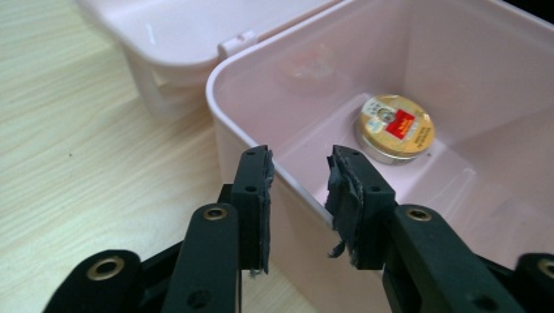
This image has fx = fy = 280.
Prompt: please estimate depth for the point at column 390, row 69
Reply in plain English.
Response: The camera sees the point at column 390, row 69 at a depth of 27.8 cm.

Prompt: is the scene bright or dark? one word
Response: Bright

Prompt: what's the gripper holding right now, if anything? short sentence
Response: It isn't holding anything; the jaws are open.

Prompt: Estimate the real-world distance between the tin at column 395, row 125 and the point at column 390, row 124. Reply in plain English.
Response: distance from the tin at column 395, row 125 to the point at column 390, row 124 is roughly 0.5 cm

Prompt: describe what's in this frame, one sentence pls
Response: A black two-finger gripper is over the edge of a pale pink plastic bin with a round gold-lidded tin inside, on a light wood-look surface.

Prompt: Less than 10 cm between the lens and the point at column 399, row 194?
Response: Nope

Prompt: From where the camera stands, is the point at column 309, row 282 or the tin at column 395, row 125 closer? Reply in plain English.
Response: Checking the point at column 309, row 282 against the tin at column 395, row 125, the one with less depth is the point at column 309, row 282.

